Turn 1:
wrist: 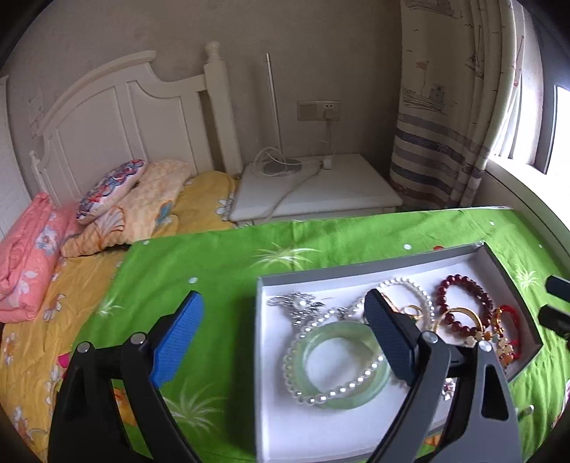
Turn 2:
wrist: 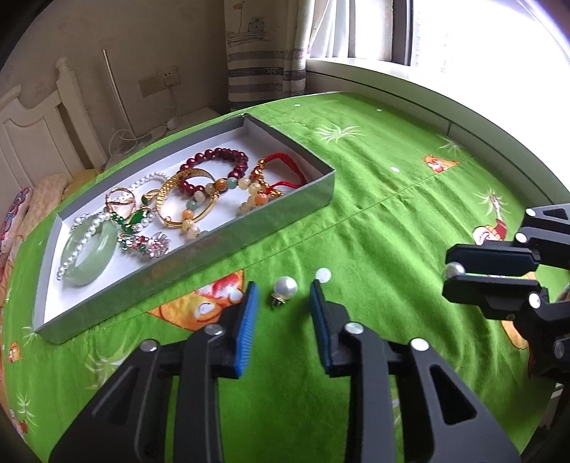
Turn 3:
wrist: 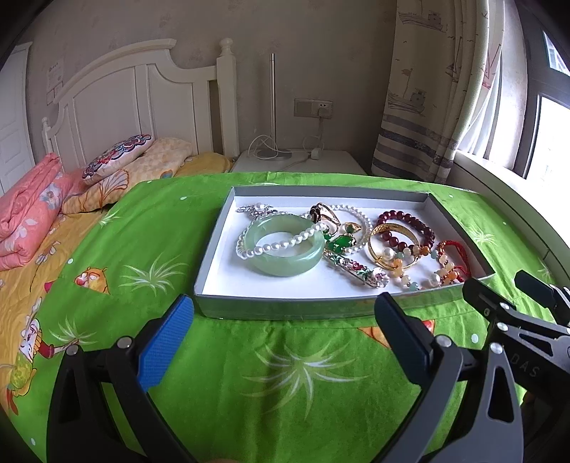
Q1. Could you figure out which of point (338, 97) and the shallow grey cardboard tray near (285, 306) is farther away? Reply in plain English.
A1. Of point (338, 97) and the shallow grey cardboard tray near (285, 306), the one sitting further away is point (338, 97).

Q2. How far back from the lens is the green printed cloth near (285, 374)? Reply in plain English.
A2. The depth of the green printed cloth near (285, 374) is 12.6 cm.

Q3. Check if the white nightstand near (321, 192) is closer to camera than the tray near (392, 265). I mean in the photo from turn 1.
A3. no

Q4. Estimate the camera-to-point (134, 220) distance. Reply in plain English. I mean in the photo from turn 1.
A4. Point (134, 220) is at a depth of 56.0 cm.

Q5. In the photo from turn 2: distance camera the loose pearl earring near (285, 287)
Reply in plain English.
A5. The range from the camera to the loose pearl earring near (285, 287) is 12.2 cm.

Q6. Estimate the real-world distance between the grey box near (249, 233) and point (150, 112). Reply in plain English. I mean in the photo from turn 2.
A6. The grey box near (249, 233) and point (150, 112) sit about 95.8 cm from each other.

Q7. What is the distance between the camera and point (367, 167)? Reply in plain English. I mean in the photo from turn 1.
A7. Point (367, 167) appears at a camera distance of 78.4 cm.

